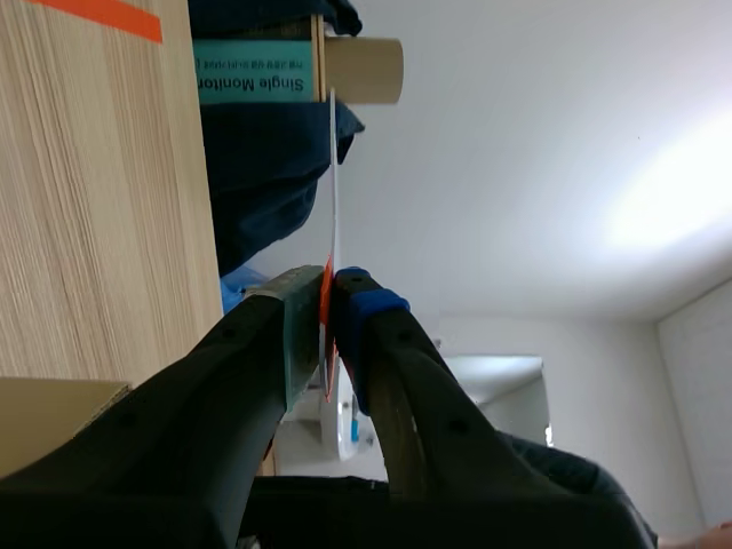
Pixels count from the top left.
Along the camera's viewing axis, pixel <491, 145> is 1314 mm out.
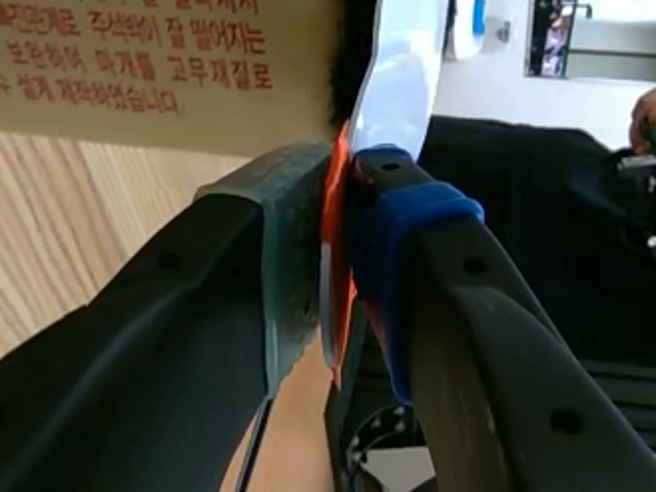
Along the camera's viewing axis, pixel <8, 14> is 159 mm out.
